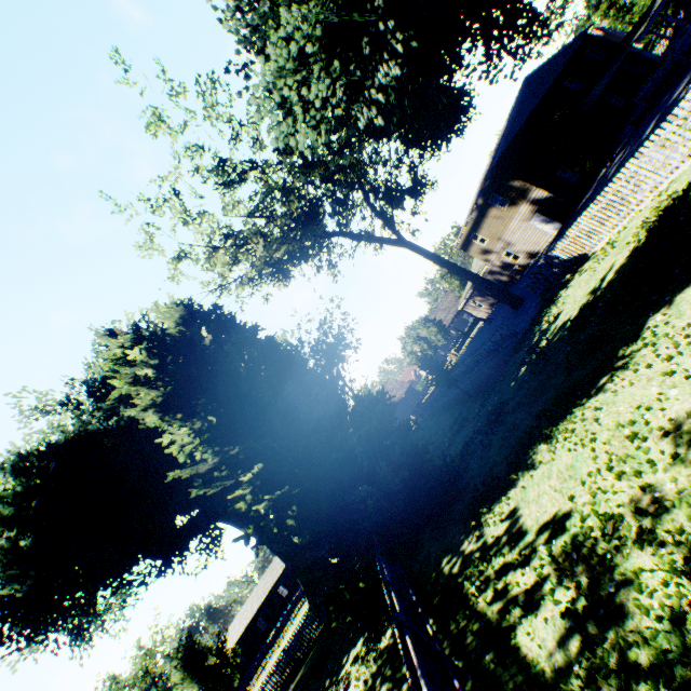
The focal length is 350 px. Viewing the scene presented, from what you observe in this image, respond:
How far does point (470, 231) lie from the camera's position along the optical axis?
111 ft

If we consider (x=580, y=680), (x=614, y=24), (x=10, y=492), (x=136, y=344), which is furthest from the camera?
(x=614, y=24)

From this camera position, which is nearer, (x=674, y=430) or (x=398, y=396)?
(x=674, y=430)

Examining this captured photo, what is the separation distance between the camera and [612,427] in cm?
593

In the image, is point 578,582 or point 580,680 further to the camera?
point 578,582

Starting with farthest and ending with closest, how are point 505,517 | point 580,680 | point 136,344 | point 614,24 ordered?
point 614,24 > point 136,344 > point 505,517 > point 580,680

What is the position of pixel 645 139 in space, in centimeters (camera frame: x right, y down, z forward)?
(1516, -1041, 1748)

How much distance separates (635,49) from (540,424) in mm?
32610

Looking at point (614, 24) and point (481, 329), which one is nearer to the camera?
point (481, 329)

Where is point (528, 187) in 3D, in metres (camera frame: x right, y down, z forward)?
(14.12, -12.20, 26.66)

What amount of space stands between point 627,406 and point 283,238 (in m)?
22.6

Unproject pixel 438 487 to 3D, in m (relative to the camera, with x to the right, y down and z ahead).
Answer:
(3.07, 4.67, 11.37)

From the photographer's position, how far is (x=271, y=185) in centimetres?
1856

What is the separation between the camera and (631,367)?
6492mm

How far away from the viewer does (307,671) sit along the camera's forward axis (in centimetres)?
1714

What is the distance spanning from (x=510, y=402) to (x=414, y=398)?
5594 centimetres

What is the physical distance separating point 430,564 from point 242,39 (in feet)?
72.9

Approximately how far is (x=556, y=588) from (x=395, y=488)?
691 cm

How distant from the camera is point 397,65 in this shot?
15.0 metres

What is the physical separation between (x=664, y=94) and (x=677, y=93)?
435 cm

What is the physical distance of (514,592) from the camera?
5.75 metres

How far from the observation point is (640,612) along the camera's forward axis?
355 centimetres

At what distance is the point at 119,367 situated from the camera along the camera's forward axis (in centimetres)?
1460
